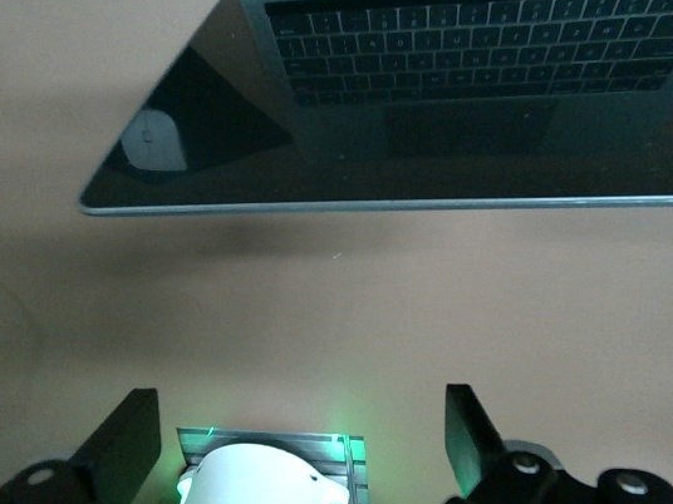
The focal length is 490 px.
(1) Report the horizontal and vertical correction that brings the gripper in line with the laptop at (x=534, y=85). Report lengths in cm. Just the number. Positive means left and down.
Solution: (-7.9, -10.6)
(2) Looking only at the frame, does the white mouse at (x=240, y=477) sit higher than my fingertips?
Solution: no
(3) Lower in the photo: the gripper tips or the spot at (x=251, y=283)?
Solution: the gripper tips
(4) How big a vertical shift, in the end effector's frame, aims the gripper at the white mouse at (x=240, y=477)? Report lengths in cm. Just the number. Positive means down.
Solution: 22.1
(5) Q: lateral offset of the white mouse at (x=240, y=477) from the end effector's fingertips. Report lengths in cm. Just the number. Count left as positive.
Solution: 8.3
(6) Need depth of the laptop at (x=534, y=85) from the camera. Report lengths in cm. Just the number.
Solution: 16.8
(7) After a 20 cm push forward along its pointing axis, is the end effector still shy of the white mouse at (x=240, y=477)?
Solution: yes
